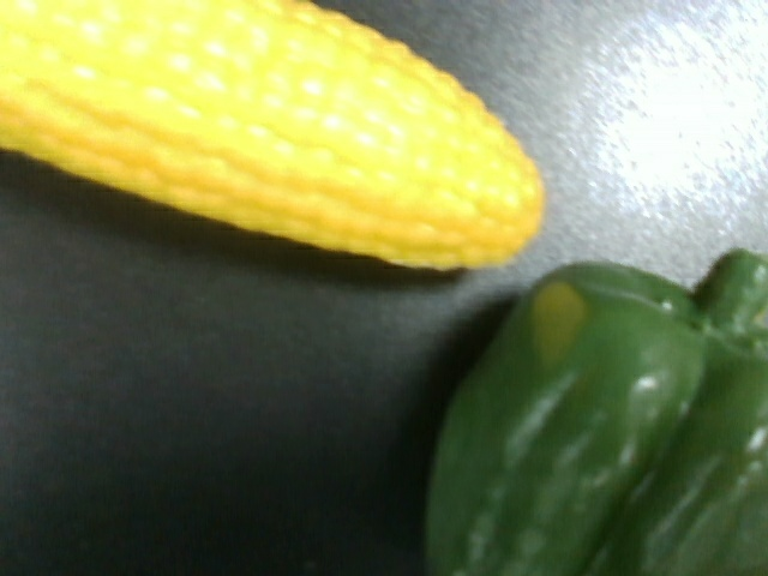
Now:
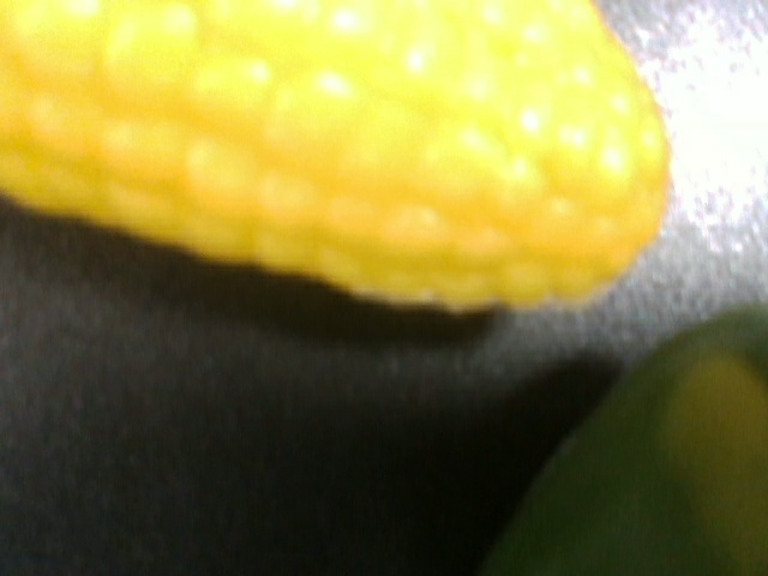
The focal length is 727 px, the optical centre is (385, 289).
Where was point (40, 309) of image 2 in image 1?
[218, 277]
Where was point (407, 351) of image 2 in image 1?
[416, 295]
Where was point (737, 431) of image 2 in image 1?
[554, 313]
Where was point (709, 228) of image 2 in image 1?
[577, 224]
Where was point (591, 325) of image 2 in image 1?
[515, 278]
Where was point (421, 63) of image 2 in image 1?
[423, 164]
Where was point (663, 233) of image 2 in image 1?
[552, 228]
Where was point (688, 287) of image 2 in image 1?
[566, 256]
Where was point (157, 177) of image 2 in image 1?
[309, 214]
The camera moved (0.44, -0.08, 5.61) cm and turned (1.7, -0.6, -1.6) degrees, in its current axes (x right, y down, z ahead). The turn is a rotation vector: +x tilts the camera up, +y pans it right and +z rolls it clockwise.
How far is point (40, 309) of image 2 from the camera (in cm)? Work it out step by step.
Same point in image 1: (218, 277)
Lens distortion: small
Corrected for the turn = (218, 277) rotated by (-1.7, 0.6, 1.6) degrees = (226, 294)
Shift in x = 226 - 40 = 186 px
Pixels from centre = 226 - 385 = -159 px
Depth = (focal length * move right - pixels from centre * move ahead) / shift = (727 * 0.44 - (-159) * 5.61) / 186 = (319.88 - (-891.99)) / 186 = 1211.87 / 186 = 6.5 cm
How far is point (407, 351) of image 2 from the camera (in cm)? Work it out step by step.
Same point in image 1: (416, 295)
Lens distortion: small
Corrected for the turn = (416, 295) rotated by (-1.7, 0.6, 1.6) degrees = (423, 318)
Shift in y = 318 - 351 = -33 px
Pixels from centre = 318 - 289 = 29 px
Depth = (focal length * move down - pixels from centre * move ahead) / shift = (727 * (-0.08) - 29 * 5.61) / (-33) = (-58.16 - 162.69) / (-33) = -220.85 / (-33) = 6.7 cm
